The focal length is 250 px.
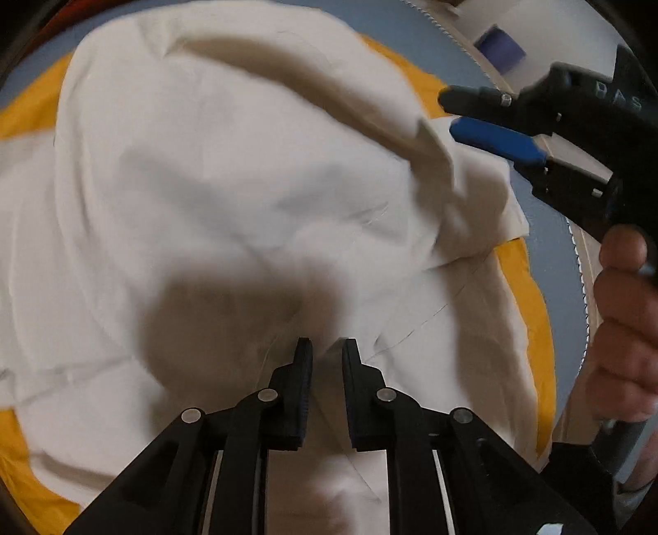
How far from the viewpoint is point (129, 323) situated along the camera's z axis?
9.3cm

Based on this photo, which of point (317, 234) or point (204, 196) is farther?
point (317, 234)

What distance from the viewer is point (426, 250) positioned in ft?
0.55

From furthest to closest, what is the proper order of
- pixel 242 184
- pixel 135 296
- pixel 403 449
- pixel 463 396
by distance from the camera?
pixel 463 396
pixel 242 184
pixel 135 296
pixel 403 449

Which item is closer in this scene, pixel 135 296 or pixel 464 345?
pixel 135 296

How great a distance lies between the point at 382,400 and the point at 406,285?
0.10m

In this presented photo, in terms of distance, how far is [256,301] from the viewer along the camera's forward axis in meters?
0.12

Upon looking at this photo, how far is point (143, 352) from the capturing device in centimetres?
9.4

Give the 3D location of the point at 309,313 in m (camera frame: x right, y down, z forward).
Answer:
(-0.010, 0.018, 0.130)

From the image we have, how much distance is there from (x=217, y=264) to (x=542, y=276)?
1.470 ft

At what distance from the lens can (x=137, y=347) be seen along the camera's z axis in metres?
0.09

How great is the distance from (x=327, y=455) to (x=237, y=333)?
0.277 feet

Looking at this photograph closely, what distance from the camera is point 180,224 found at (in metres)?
0.11

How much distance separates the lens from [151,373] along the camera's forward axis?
0.309ft

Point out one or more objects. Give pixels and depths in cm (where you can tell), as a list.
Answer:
- blue-grey table (415, 24)
- white-and-yellow garment (230, 197): 11.9 cm

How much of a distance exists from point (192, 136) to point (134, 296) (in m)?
0.10

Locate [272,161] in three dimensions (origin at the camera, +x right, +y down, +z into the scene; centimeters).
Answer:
(-3.1, -6.6, 12.7)

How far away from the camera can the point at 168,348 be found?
0.329 feet
